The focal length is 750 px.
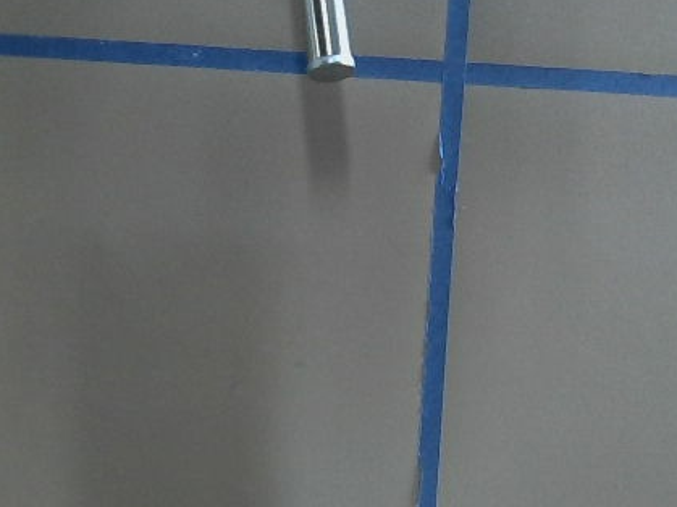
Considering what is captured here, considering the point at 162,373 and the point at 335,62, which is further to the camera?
the point at 162,373

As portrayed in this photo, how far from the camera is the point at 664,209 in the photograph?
0.34m

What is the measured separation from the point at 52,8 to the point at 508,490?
30.4 cm

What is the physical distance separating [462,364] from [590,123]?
12.5 centimetres

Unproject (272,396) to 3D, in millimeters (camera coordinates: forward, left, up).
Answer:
(343, 31, -66)

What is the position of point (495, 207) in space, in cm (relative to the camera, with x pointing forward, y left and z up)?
(34.3, -7.2, 2.1)

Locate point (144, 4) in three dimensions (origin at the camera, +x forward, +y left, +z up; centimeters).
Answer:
(34.8, 8.8, 11.3)

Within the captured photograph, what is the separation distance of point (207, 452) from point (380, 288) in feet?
0.36

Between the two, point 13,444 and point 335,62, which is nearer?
point 335,62

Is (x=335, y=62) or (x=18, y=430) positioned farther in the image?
(x=18, y=430)

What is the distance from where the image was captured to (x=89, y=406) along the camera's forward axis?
1.131 ft

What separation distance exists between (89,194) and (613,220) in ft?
0.79

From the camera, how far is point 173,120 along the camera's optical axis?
0.35 m

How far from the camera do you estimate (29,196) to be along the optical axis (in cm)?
34.7

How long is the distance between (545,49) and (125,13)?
0.19 metres

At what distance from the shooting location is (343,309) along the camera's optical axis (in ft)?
1.13

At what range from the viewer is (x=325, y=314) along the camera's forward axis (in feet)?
1.13

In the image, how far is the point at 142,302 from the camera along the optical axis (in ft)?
1.13

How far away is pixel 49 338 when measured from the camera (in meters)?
0.35

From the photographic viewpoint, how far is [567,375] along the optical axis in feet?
1.12

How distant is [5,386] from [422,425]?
19.3 cm
